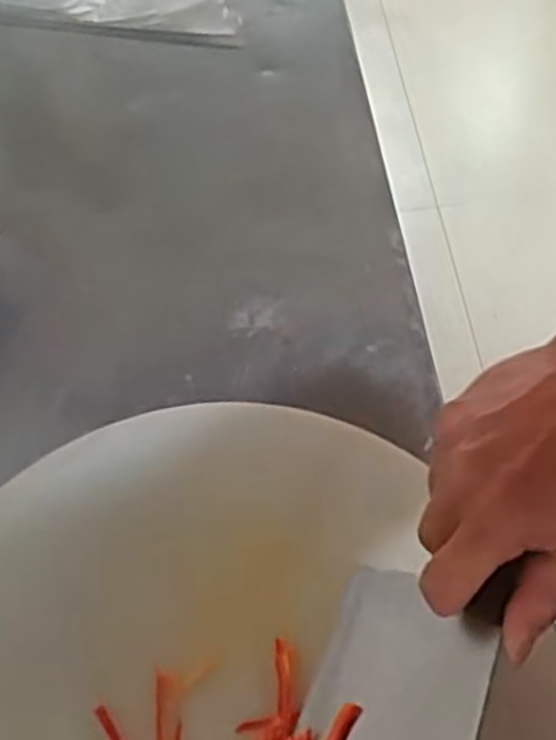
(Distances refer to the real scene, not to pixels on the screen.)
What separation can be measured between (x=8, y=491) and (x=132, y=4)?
1.558 feet

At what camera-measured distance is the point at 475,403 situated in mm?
386

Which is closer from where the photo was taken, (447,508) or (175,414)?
(447,508)

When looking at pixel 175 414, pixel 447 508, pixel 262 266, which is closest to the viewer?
pixel 447 508

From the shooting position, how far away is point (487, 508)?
1.174ft

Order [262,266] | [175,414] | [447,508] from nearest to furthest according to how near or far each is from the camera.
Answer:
[447,508] < [175,414] < [262,266]

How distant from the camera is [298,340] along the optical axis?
0.579 metres

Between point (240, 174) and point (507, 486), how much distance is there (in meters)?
0.388

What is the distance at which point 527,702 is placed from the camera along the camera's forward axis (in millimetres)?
428

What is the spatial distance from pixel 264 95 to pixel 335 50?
82mm

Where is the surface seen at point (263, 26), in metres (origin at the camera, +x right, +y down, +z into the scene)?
(-0.013, -0.312, 0.738)

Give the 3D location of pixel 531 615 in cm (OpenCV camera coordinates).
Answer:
(10.6, 10.2, 36.2)

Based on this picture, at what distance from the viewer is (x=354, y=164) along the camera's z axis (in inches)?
25.94

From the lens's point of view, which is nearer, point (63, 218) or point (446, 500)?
point (446, 500)

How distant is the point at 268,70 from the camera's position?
0.721 m

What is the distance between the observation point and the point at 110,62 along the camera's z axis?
717 mm

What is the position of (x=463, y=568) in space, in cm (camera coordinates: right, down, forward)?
(7.9, 8.3, 36.5)

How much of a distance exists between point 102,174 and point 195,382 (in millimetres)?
204

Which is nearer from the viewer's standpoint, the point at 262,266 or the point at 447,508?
the point at 447,508

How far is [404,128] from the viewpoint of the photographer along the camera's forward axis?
6.057 feet

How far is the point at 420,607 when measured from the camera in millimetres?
403

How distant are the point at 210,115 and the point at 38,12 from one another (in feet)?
0.703
